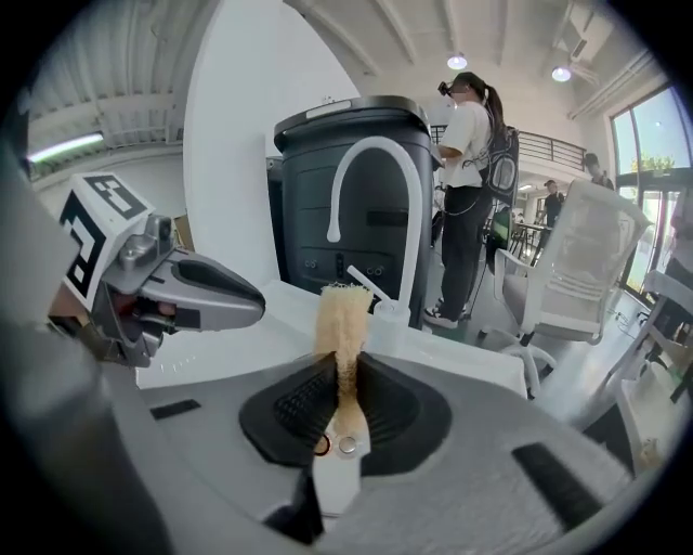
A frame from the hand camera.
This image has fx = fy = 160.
the surface at (389,294) distance from viewpoint (cm) = 52.6
distance from camera to the surface at (409,243) (cm) = 19.0
more distant: the surface at (288,378) or the surface at (362,207) = surface at (362,207)
the surface at (291,133) observed depth (cm) = 41.6
the surface at (445,298) compared to the surface at (347,146), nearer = surface at (347,146)
